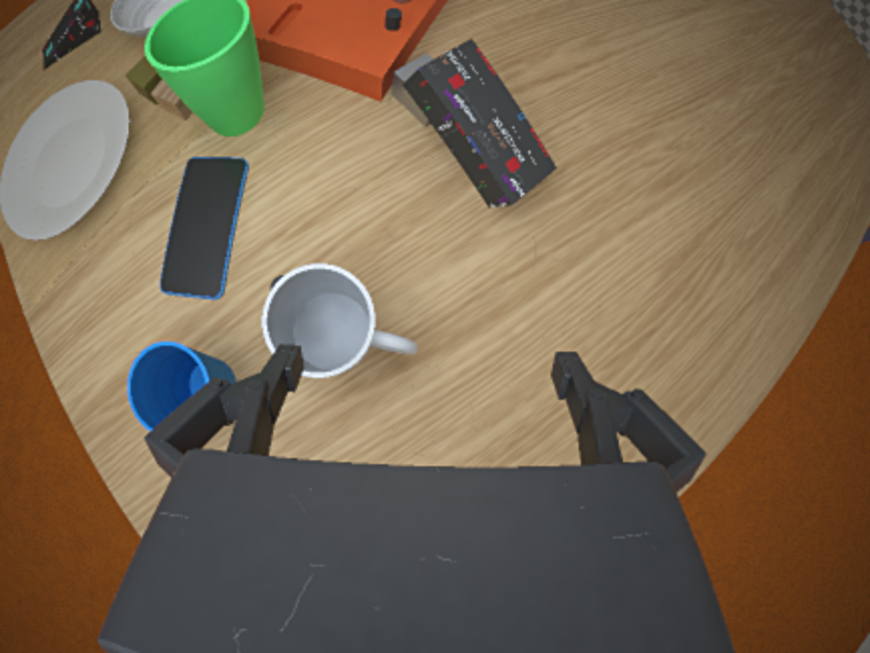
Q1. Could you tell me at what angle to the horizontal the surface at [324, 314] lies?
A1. around 0 degrees

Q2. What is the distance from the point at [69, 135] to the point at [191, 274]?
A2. around 27 cm

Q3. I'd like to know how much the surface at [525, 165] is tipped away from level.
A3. around 21 degrees

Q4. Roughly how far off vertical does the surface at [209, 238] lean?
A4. around 90 degrees

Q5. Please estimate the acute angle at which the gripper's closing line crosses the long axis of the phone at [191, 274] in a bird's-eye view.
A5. around 85 degrees

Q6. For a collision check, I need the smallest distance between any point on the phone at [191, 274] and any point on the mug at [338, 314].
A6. around 7 cm

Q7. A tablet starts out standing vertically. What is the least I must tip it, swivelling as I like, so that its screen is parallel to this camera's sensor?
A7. around 80 degrees

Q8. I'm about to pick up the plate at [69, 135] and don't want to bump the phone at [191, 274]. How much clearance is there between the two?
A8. around 8 cm

